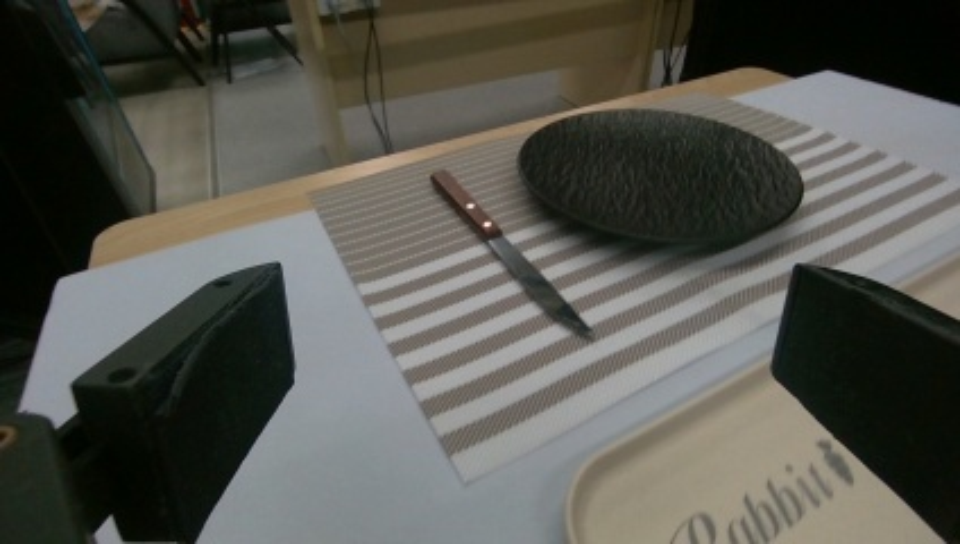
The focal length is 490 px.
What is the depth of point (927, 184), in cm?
38.6
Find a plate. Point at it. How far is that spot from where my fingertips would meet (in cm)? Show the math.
Where the fingertips would meet: pixel (524, 280), depth ≈ 11.2 cm
Plate: pixel (662, 175), depth ≈ 39.5 cm
Ahead = object depth - fingertip depth = 39.5 - 11.2 = 28.3 cm
Right of the fingertips ≈ 13.7 cm
Down from the fingertips ≈ -8.0 cm
Total distance = √(ahead² + right² + down²) = √(28.3² + 13.7² + (-8.0)²) = 32.4 cm
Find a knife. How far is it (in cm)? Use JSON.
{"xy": [537, 289], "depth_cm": 30.2}
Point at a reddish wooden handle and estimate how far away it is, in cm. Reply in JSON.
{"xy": [444, 182], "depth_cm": 39.4}
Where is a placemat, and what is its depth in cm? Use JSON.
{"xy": [510, 379], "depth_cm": 25.4}
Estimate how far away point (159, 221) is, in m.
0.42
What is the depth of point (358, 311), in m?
0.30
